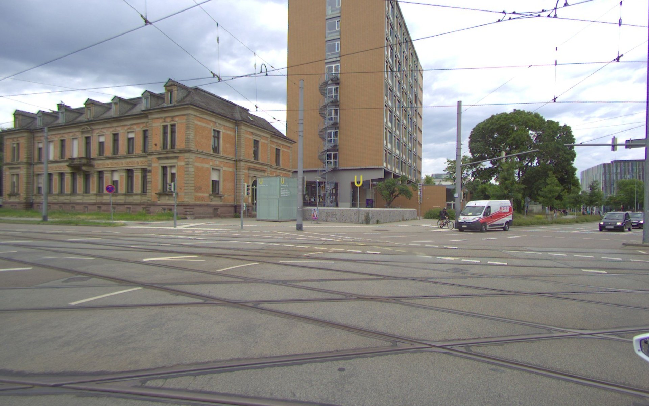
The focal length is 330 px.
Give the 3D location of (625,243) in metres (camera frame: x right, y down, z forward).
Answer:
(12.55, 1.54, 14.00)

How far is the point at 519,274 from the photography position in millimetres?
7349

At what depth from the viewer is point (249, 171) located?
1592 inches

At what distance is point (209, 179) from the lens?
35.5 metres

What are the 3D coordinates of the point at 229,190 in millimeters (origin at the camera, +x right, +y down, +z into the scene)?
(-11236, -1676, 38378)

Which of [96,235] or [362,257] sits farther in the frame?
[96,235]

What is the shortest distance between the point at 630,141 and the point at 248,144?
34.7 meters

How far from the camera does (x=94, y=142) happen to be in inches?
1568

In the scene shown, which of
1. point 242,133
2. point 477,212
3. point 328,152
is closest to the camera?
point 477,212

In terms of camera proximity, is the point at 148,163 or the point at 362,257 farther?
the point at 148,163

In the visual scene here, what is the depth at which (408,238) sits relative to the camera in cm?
1561

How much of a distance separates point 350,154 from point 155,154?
99.3 ft

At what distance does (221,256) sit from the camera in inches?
369

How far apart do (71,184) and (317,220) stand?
33939mm

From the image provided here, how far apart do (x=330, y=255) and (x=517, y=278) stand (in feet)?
15.9

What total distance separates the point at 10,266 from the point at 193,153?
27.3m

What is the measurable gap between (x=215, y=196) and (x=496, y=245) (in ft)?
99.0

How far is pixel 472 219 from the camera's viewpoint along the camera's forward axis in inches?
1012

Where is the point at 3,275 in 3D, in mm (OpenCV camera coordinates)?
(-6483, 1356, 6668)

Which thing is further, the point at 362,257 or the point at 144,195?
the point at 144,195

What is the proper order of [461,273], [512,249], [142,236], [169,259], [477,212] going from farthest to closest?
[477,212] → [142,236] → [512,249] → [169,259] → [461,273]

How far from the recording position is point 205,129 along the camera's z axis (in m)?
34.9

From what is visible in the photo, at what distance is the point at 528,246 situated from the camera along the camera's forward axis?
1264 centimetres
